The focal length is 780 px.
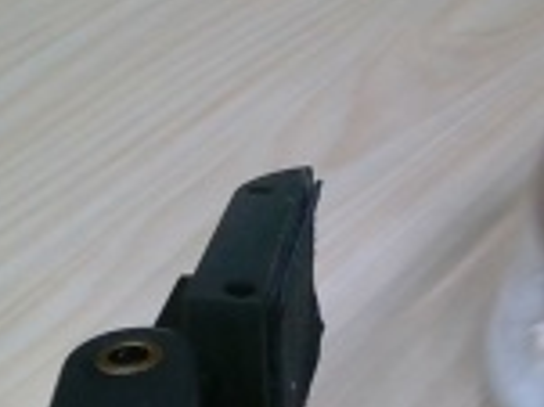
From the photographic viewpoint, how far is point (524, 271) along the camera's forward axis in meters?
0.240

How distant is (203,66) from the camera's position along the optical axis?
12.20 inches

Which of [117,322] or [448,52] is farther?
[448,52]

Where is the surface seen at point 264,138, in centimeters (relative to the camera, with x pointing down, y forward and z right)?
(-2.3, 28.4, -0.2)

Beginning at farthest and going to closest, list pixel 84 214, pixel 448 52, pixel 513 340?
pixel 448 52, pixel 84 214, pixel 513 340

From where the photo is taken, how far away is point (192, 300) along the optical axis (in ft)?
0.257

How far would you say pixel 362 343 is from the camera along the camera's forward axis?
22.9 centimetres

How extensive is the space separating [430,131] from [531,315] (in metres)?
0.082

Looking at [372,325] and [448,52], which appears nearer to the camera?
[372,325]

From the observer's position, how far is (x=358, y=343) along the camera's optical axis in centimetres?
22.9

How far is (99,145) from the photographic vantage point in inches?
11.25

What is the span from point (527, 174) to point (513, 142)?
1.6cm

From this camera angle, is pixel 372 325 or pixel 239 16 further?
pixel 239 16

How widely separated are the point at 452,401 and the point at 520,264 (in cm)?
5.4

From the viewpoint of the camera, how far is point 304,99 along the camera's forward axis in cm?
29.6

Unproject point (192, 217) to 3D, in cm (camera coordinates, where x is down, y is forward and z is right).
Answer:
(0.5, 26.3, -2.5)

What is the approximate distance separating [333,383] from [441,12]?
0.580 feet

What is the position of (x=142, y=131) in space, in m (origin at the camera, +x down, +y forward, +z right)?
(-0.025, 0.289, -0.045)

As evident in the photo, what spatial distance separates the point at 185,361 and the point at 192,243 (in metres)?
0.184

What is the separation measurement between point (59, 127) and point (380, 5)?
0.138 meters

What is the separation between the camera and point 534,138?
27.7 centimetres

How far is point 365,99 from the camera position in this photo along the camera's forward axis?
294 millimetres

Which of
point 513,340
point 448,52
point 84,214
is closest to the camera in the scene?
point 513,340
